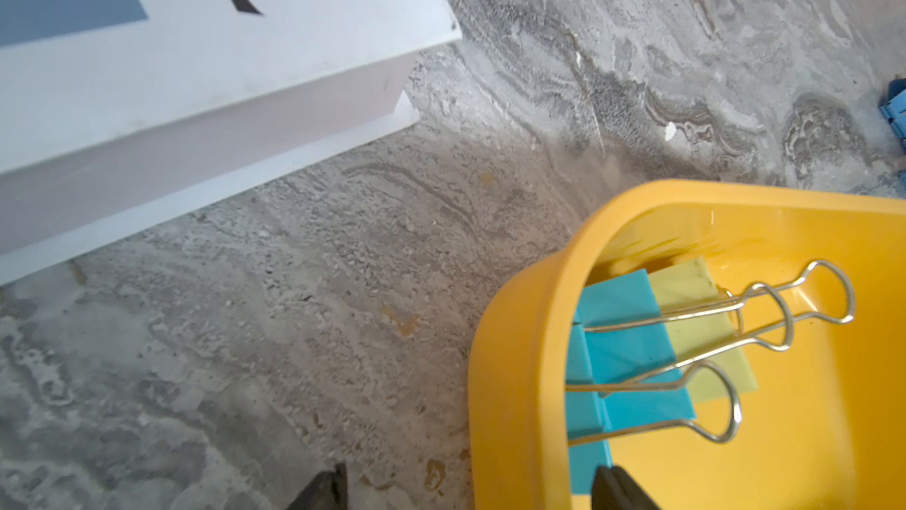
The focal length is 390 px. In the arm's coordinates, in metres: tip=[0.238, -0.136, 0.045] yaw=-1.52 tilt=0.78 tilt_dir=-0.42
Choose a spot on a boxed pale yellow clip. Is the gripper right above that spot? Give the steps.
Boxed pale yellow clip: pixel (699, 322)
Going straight down, the gripper lands at: (473, 476)
Offset right in the picture: about 0.092 m
Offset up in the picture: about 0.036 m
Picture right, in the arm's axes = (cos(yaw), sin(yaw)) = (cos(-1.52), sin(-1.52)) = (0.051, -0.999)
Picture up, in the arm's axes = (-sin(yaw), cos(yaw)) = (0.999, 0.051)
Move = offset right * picture right + offset up * picture up = 0.092 * (0.051, -0.999) + 0.036 * (0.999, 0.051) = (0.041, -0.090) m
Target = tip + move = (0.238, -0.136) + (0.041, -0.090) = (0.279, -0.226) m
Distance to move = sqrt(0.041^2 + (-0.090)^2) = 0.099 m
Lined up (within 0.02 m)? 0.099 >= 0.02, so no
